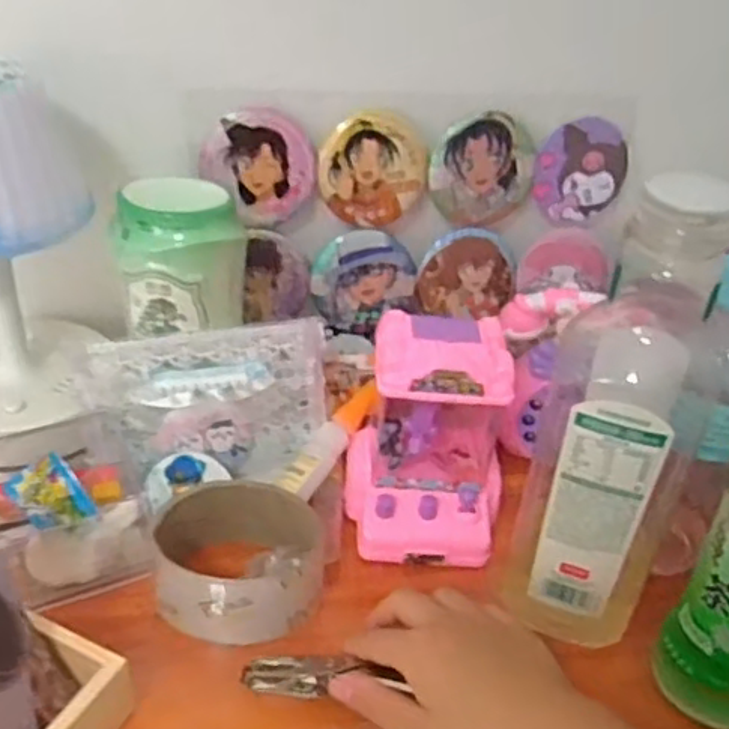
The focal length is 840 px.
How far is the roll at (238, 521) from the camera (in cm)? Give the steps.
Edge pixels: (154, 562), (326, 562)
Physical size ~ 9.6 cm
Apparent size = 326 - 154 = 172 px
Depth = focal length * physical size / apparent size = 840 * 9.6 / 172 = 46.9 cm
